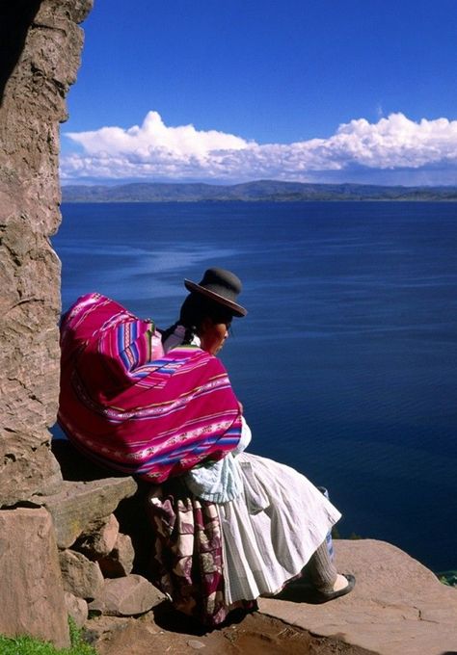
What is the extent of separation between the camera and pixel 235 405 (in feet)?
12.7

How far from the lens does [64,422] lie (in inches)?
149

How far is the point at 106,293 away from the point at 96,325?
99.2 feet

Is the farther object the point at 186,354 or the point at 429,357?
the point at 429,357

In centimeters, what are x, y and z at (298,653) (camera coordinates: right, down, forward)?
(30, 142, 377)

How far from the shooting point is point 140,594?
12.3 feet

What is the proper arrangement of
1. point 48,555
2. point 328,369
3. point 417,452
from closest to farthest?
point 48,555 < point 417,452 < point 328,369

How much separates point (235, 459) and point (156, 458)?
0.42 meters

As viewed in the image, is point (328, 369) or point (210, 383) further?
point (328, 369)

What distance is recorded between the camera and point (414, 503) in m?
16.4

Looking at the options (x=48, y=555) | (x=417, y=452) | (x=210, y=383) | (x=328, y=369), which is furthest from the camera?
(x=328, y=369)

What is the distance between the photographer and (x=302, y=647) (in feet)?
12.5

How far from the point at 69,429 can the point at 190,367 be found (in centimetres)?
59

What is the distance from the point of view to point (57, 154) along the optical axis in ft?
10.9

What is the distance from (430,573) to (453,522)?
38.4ft

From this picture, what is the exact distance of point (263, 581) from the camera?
3.86 meters

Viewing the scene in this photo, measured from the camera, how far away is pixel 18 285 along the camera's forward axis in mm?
3201

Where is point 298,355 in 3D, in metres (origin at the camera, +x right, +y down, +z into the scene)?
(2.12, 0.86, 26.23)

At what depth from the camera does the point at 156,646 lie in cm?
365

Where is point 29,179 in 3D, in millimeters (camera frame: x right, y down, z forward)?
(-738, -548, 3207)

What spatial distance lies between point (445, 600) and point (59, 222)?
2809 millimetres

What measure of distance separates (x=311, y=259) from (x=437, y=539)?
40.3m
